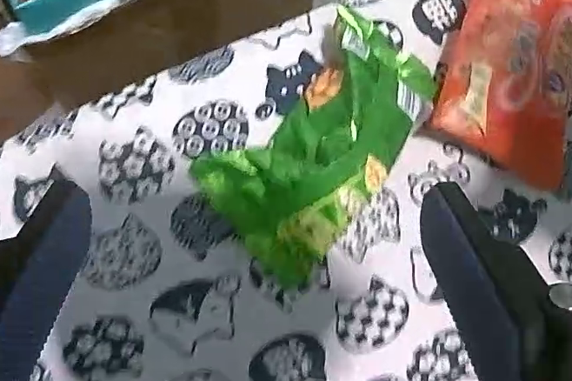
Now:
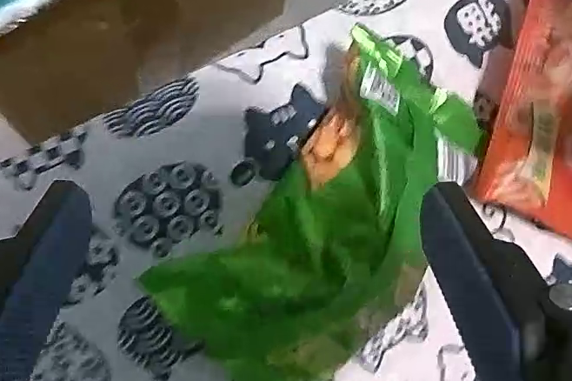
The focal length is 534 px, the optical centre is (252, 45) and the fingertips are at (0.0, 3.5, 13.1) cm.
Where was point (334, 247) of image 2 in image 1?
[324, 143]
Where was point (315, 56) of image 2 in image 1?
[317, 32]
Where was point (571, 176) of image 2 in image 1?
[503, 113]
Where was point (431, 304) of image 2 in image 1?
[403, 214]
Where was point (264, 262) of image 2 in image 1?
[277, 157]
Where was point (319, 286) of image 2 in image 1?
[312, 169]
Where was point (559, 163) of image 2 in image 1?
[492, 103]
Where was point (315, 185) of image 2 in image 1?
[312, 109]
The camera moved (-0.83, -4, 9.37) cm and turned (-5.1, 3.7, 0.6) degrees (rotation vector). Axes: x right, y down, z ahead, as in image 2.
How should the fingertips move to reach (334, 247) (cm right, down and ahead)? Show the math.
Same point in image 1: (324, 143)
Lens distortion: large, but it has little effect on this depth
Corrected for the turn = (324, 143) rotated by (5.1, -3.7, -0.6) degrees = (289, 93)
Shift in y = 93 - 247 = -154 px
Pixels from centre = 93 - 45 = 48 px
Depth = (focal length * move down - pixels from centre * move ahead) / shift = (534 * (-4) - 48 * 9.37) / (-154) = (-2136 - 449.76) / (-154) = -2585.76 / (-154) = 16.8 cm
Right of the camera ≈ 2.8 cm
Down from the camera ≈ 6.7 cm
From the fingertips = (right, down, depth) - fingertips = (2.8, 6.7, 16.8) - (0.0, 3.5, 13.1) = (2.8, 3.2, 3.7) cm
Is that point where the fingertips would close? no
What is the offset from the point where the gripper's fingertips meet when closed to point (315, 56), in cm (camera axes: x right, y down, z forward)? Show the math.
Same point in image 1: (317, 32)
Lens distortion: small
Corrected for the turn = (317, 32) rotated by (5.1, -3.7, -0.6) degrees = (282, -16)
Shift in y = -16 - 56 = -72 px
Pixels from centre = -16 - 45 = -61 px
Depth = (focal length * move down - pixels from centre * move ahead) / shift = (534 * (-4) - (-61) * 9.37) / (-72) = (-2136 - (-571.57)) / (-72) = -1564.43 / (-72) = 21.7 cm
Right of the camera = (x - centre x) * depth / focal length = (315 - 252) * 21.7 / 534 = 2.6 cm
Down from the camera = (y - centre y) * depth / focal length = (56 - 45) * 21.7 / 534 = 0.4 cm
From the fingertips = (right, down, depth) - fingertips = (2.6, 0.4, 21.7) - (0.0, 3.5, 13.1) = (2.6, -3.1, 8.6) cm
Is that point where the fingertips would close? no
